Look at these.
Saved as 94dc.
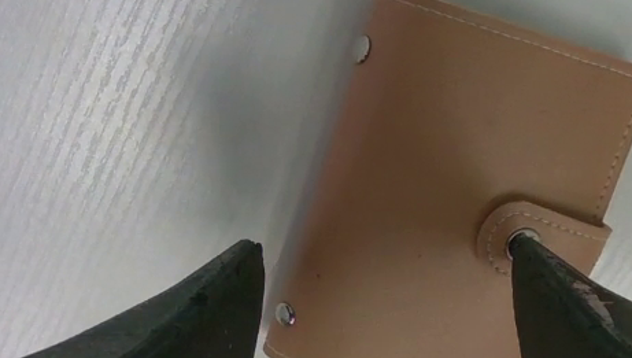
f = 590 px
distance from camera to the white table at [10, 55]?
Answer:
about 14.7 centimetres
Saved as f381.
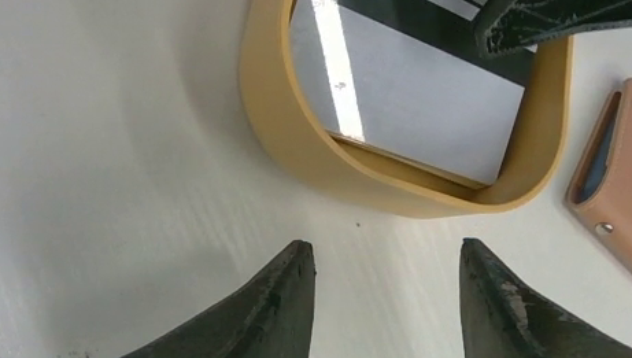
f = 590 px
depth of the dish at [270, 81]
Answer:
about 15.3 centimetres
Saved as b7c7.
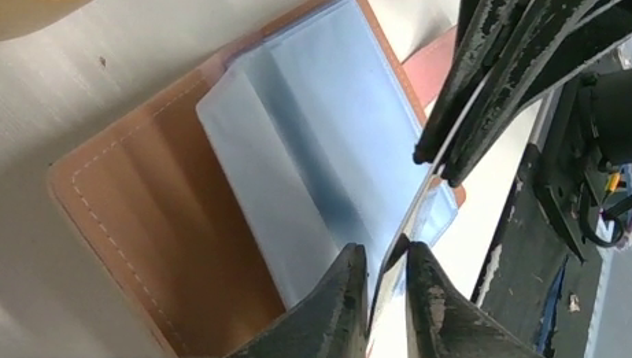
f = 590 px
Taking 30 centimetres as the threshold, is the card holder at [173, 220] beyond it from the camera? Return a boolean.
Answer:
false
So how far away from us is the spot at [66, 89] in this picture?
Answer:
about 14.7 centimetres
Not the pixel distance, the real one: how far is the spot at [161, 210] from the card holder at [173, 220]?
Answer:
about 0.4 centimetres
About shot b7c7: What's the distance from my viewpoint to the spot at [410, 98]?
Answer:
about 24.1 centimetres
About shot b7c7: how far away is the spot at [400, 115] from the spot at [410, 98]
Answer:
about 2.1 centimetres
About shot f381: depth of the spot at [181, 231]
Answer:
about 17.6 centimetres
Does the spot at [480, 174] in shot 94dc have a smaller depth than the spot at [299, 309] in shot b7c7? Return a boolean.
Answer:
false
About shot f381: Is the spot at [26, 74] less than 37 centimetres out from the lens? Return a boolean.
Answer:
true
